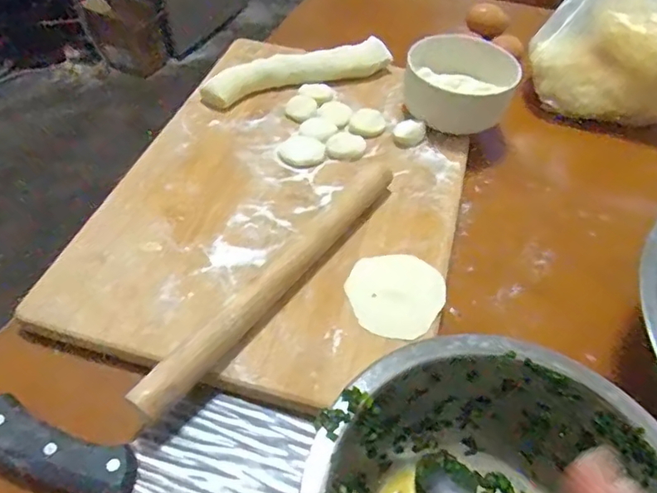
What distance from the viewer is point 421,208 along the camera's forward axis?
0.45 meters

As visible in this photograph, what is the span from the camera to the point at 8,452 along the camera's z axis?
0.31m

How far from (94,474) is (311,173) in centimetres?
28.8

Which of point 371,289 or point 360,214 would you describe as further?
point 360,214

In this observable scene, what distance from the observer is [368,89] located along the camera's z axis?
1.839ft

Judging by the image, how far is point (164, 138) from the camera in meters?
0.50

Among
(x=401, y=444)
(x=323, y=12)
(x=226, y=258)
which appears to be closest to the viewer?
(x=401, y=444)

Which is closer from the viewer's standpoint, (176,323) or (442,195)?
(176,323)

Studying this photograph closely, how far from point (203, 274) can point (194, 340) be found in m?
0.07

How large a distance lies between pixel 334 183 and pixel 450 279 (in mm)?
133

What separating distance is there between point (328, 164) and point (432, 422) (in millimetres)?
252

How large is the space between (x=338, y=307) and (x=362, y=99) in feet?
0.85

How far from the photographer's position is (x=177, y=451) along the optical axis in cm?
32.6

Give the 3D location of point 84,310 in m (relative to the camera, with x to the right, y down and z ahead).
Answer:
(-0.176, 0.046, 0.377)

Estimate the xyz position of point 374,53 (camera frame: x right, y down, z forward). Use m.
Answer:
(0.050, -0.208, 0.565)

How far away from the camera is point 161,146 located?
0.49m

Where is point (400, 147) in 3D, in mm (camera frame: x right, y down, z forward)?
(69, -96, 506)

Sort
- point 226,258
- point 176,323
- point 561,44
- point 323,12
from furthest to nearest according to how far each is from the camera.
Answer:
point 323,12 → point 561,44 → point 226,258 → point 176,323

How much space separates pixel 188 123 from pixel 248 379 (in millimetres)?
280

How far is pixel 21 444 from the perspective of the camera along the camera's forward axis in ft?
1.03

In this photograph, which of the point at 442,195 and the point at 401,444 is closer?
the point at 401,444

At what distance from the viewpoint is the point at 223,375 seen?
0.34m

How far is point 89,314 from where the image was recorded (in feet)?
1.23
